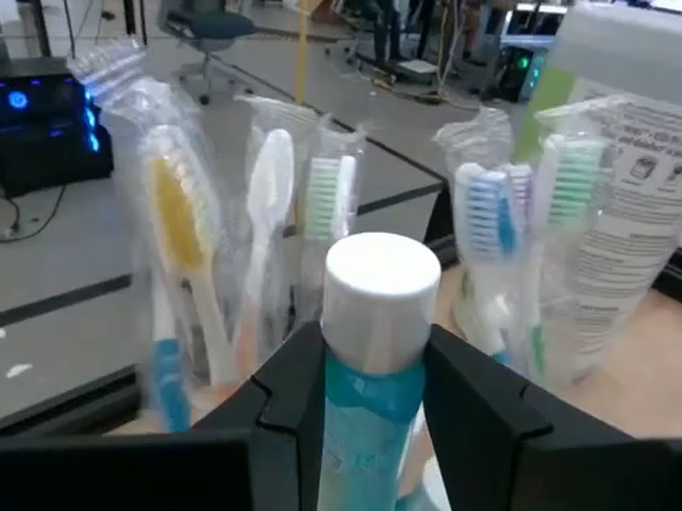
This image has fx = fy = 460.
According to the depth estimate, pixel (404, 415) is 0.1 m from the camera.
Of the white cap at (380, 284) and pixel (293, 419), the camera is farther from the white cap at (380, 284).
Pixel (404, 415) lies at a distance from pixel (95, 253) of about 1.8 m.
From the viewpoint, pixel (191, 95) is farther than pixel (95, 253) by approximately 1.5 m.
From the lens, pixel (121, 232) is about 1.8 m away.
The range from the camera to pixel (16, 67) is 1.8 m.
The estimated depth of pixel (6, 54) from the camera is 1.8 m.
